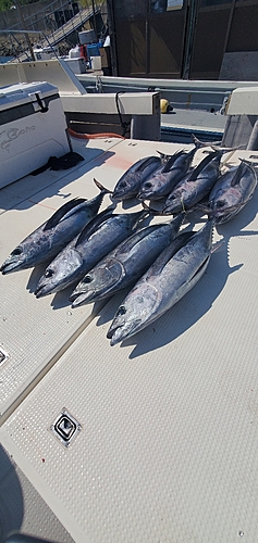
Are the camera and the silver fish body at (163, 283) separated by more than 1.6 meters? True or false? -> false
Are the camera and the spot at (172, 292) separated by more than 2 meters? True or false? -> false
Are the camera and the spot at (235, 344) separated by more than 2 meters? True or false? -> false
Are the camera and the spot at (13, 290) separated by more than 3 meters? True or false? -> false
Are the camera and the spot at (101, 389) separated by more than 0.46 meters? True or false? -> true
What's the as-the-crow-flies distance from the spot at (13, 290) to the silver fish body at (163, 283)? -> 66.2 centimeters
